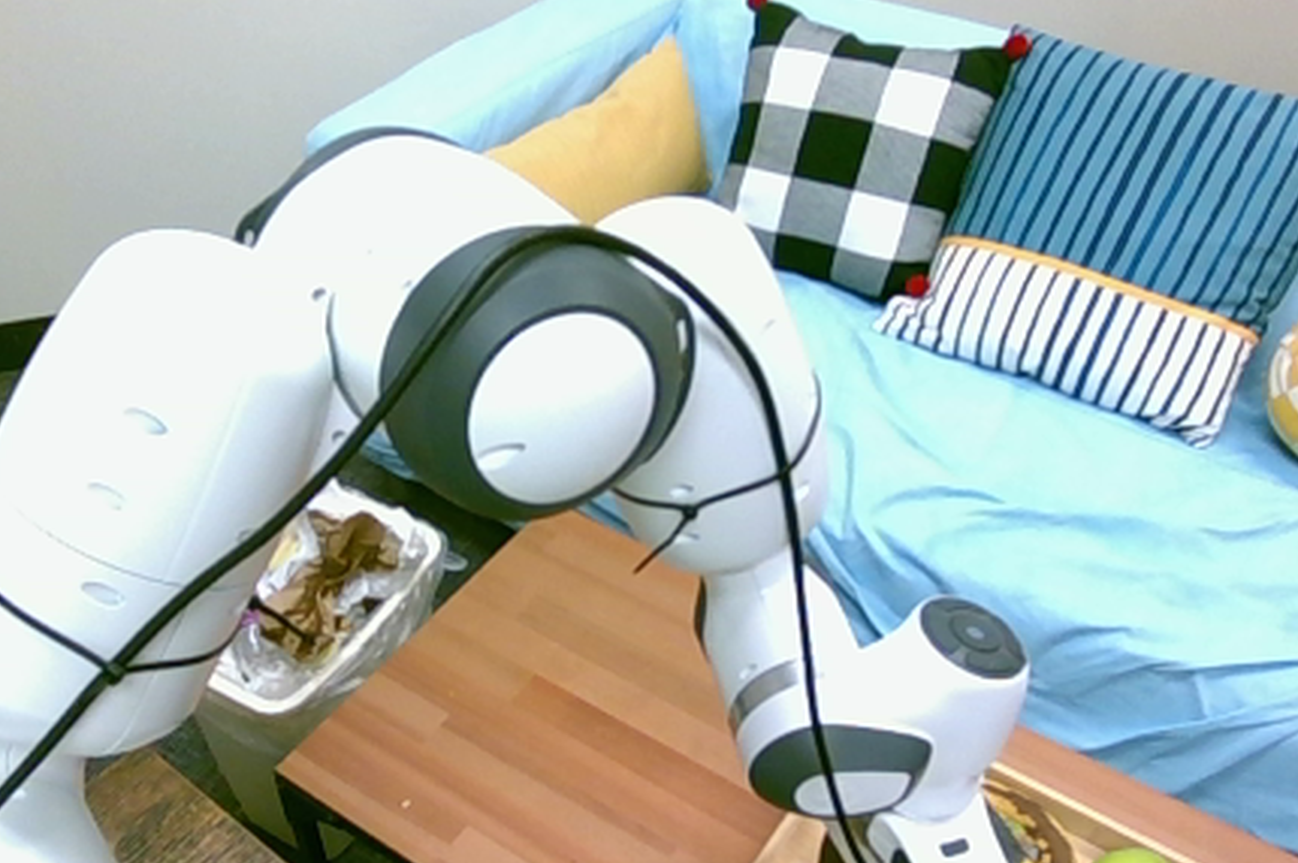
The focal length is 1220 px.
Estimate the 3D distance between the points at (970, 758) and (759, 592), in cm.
26.5
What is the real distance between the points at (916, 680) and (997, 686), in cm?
4.9
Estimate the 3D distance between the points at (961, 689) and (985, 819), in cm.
14.4
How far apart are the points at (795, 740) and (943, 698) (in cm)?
9.2
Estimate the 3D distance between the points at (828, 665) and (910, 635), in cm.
5.2
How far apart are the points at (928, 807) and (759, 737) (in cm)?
13.8
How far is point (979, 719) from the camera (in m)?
0.740
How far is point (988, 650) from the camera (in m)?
0.728
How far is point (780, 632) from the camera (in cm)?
77.7
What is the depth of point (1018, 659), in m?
0.731
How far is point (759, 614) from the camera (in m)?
0.789
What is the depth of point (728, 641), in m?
0.796
